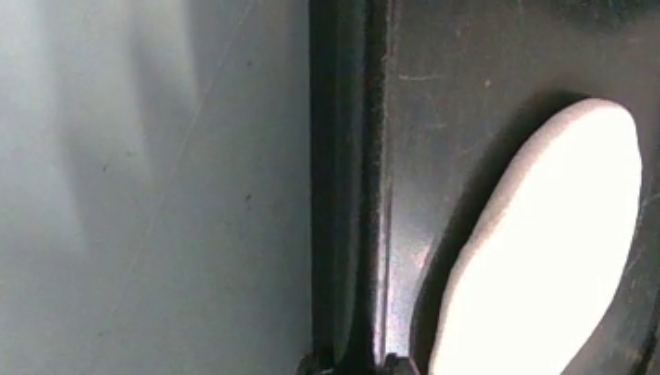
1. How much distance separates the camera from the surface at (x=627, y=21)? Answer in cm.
20.8
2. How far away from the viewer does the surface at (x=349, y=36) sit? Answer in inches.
4.4
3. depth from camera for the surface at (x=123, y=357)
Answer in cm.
11.5
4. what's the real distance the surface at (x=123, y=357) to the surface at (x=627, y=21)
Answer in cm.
15.8
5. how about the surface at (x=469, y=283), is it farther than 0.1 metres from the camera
yes
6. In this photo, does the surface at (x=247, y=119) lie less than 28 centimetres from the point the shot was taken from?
yes
